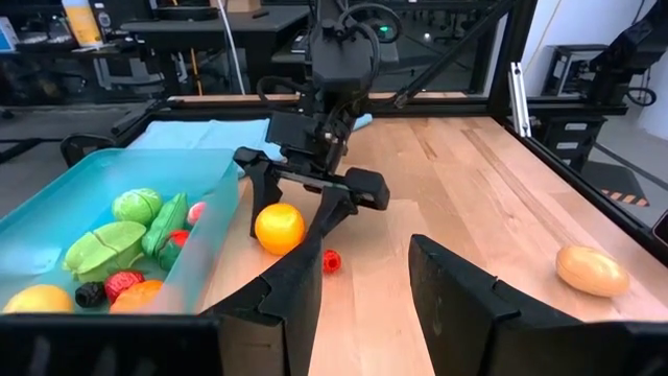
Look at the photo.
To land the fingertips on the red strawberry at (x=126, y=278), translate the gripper 19.4 cm left, 11.5 cm down and 15.1 cm forward.
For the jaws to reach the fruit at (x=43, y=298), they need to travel 23.7 cm left, 11.0 cm down and 11.7 cm forward.
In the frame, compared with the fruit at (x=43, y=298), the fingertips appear higher.
